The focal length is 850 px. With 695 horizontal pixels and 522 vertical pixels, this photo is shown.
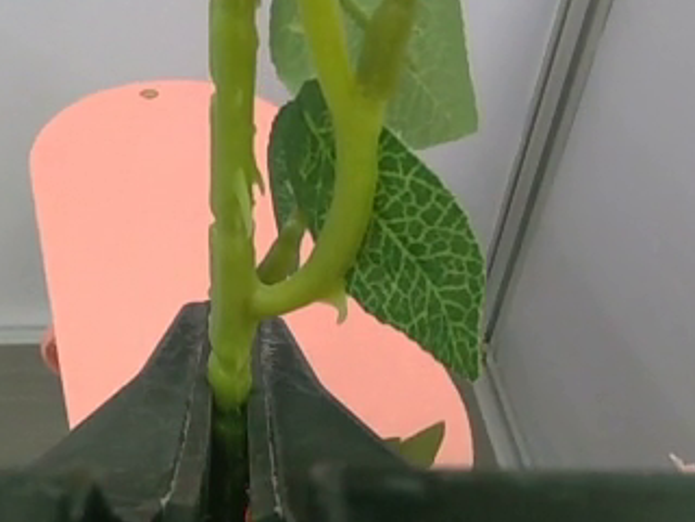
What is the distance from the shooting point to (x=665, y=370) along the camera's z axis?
2.199 ft

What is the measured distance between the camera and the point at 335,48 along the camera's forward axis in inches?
3.87

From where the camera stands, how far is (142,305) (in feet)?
1.403

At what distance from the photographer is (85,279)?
1.429 ft

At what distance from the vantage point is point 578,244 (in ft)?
2.605

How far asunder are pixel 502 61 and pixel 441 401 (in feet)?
1.534

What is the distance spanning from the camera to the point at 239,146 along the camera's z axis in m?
0.091

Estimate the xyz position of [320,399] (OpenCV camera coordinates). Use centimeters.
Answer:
(-0.3, 1.6, 10.1)

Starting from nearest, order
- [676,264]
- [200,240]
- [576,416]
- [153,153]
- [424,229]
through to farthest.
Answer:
[424,229], [200,240], [153,153], [676,264], [576,416]

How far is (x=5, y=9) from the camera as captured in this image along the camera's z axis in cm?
67.0

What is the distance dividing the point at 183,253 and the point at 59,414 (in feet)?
1.361

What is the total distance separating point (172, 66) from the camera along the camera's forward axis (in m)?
0.733

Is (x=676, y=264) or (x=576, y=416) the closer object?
(x=676, y=264)

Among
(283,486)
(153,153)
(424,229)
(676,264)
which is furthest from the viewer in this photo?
(676,264)

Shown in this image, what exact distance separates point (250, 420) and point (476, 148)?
0.778 meters

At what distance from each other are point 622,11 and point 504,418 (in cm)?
41.9

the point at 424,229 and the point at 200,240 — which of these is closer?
the point at 424,229

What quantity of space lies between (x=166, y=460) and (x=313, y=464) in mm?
14

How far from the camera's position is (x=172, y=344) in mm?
119

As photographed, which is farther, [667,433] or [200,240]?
[667,433]

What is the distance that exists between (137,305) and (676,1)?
18.11 inches

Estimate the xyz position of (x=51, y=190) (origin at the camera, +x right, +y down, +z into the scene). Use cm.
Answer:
(-17.6, -4.2, 48.8)

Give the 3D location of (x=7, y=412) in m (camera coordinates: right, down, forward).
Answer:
(-0.327, 0.146, 0.792)
